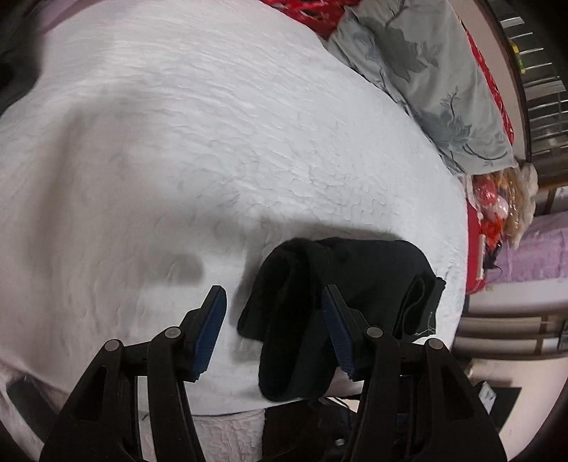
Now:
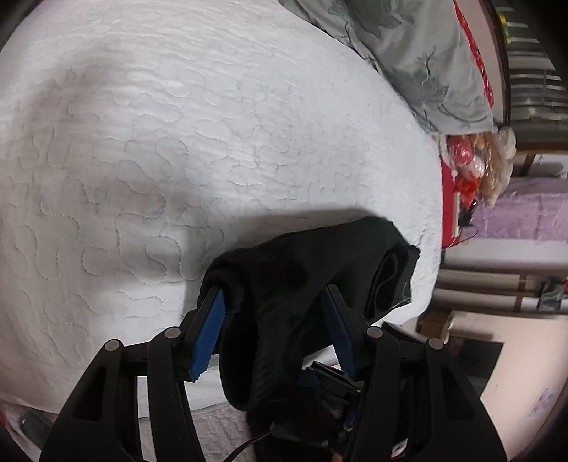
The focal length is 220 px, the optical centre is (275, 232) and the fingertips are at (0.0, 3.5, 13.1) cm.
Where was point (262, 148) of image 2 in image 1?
[316, 168]
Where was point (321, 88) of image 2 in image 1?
[361, 125]
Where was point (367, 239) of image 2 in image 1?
[397, 257]
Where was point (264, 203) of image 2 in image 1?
[315, 213]
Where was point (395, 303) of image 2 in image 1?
[421, 330]
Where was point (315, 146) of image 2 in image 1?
[357, 174]
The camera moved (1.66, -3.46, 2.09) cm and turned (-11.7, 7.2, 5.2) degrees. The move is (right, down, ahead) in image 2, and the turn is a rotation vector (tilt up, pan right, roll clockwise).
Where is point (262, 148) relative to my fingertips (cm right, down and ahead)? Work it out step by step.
Same point in image 1: (316, 168)
Lens distortion: small
Corrected for the turn = (316, 168) rotated by (11.7, -7.2, -5.2) degrees = (282, 114)
Disparity in y = 114 - 148 = -34 px
Pixels from centre = 114 - 232 = -118 px
Depth = (focal length * move down - pixels from centre * move ahead) / disparity = (220 * (-3.46) - (-118) * 2.09) / (-34) = (-761.2 - (-246.62)) / (-34) = -514.58 / (-34) = 15.1 cm
Right of the camera ≈ -0.9 cm
Down from the camera ≈ -6.2 cm
Offset = (right, down, depth) - fingertips = (-0.9, -6.2, 15.1) - (0.0, 3.5, 13.1) = (-0.9, -9.7, 2.0) cm
Between the fingers? no
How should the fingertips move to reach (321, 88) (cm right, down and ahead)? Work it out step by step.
Same point in image 1: (361, 125)
Lens distortion: too large to triangulate
Depth by eye ≈ 20.6 cm
Right of the camera ≈ 5.2 cm
Down from the camera ≈ -16.4 cm
Offset = (right, down, depth) - fingertips = (5.2, -16.4, 20.6) - (0.0, 3.5, 13.1) = (5.2, -19.9, 7.5) cm
Between the fingers? no
